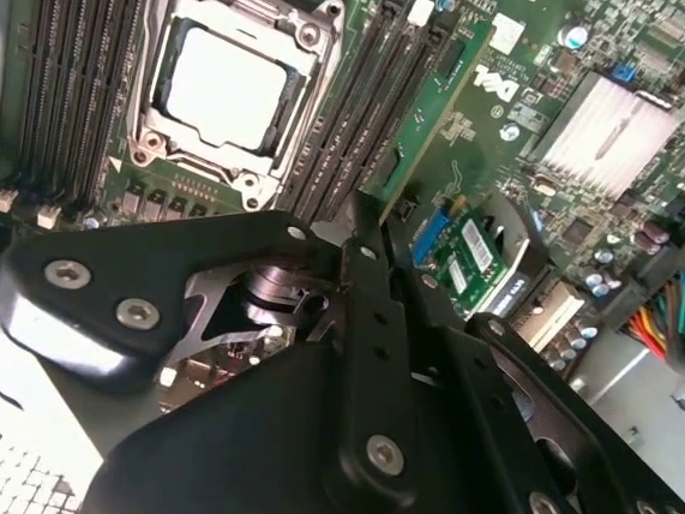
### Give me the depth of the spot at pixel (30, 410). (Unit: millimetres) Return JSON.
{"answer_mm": 76}

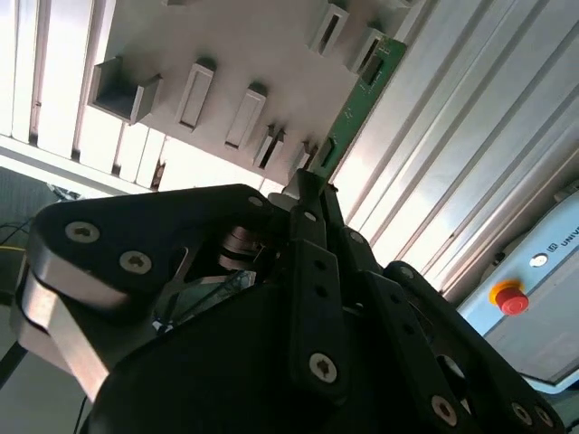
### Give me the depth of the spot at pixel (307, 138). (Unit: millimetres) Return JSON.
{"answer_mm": 331}

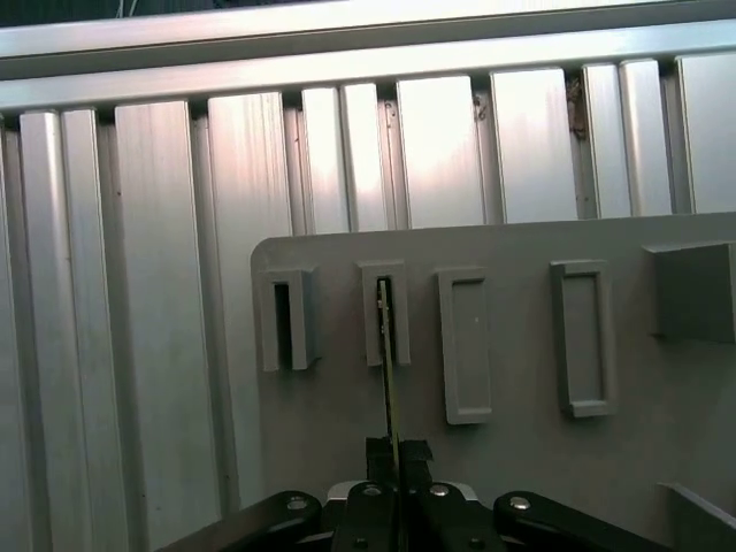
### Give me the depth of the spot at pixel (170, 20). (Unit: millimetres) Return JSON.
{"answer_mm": 189}

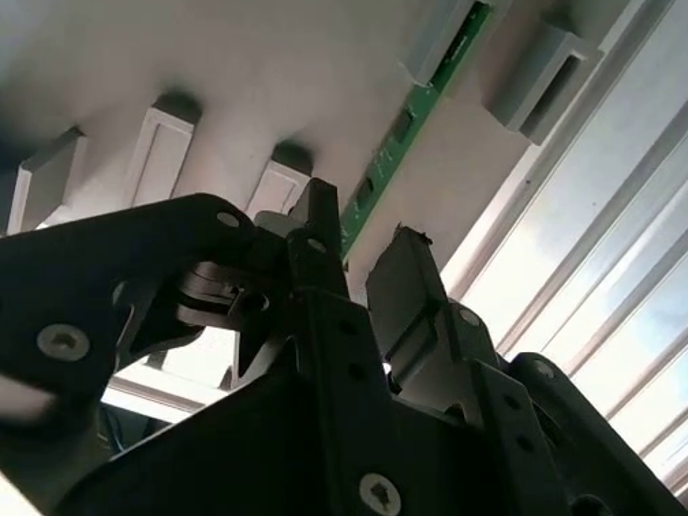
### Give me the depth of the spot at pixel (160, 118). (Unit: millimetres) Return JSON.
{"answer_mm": 192}

